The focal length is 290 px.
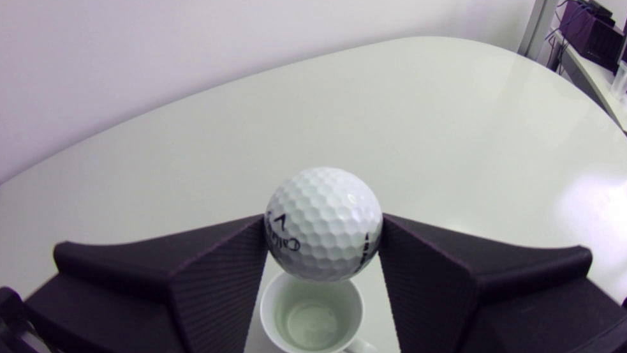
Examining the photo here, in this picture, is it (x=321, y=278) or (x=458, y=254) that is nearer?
(x=458, y=254)

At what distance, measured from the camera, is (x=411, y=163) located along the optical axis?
42.3cm

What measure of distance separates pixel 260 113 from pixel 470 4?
78.5 centimetres

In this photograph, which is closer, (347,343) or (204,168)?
(347,343)

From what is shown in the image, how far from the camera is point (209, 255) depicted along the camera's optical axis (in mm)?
74

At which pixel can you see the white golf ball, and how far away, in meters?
(324, 224), 0.110 meters

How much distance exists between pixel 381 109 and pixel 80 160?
582 mm

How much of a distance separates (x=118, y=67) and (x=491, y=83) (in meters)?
0.787

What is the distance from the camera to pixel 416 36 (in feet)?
2.241

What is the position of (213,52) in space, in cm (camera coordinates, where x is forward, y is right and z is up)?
(48.9, -19.1, 22.9)

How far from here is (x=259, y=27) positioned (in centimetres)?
49.7

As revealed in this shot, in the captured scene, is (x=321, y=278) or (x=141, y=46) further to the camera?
(x=141, y=46)

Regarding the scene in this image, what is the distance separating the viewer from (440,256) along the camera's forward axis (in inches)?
2.81

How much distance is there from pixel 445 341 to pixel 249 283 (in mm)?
75

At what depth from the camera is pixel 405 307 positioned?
9.4cm

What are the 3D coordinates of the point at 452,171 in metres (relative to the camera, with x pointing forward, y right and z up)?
(0.412, 0.214, 0.004)

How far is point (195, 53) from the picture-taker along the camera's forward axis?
0.472m

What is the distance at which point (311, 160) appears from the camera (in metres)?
0.427
